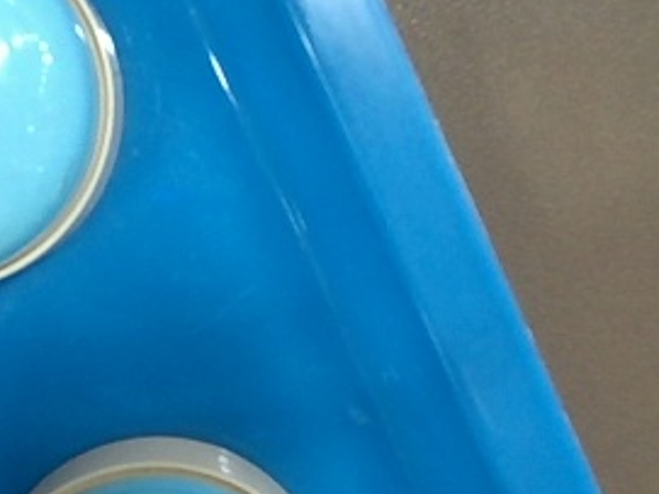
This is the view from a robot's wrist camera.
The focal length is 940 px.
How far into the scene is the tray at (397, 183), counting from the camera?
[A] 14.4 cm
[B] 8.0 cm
[A] 14.4 cm
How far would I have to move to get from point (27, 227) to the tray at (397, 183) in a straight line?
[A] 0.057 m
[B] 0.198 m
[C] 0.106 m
[A] 0.057 m
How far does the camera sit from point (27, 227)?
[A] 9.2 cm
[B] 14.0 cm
[B] 14.0 cm
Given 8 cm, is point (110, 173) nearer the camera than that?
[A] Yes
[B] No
[B] No
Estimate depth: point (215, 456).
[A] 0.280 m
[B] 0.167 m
[B] 0.167 m
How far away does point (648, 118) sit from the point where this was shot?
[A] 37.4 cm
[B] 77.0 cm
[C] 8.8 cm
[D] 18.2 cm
[D] 18.2 cm
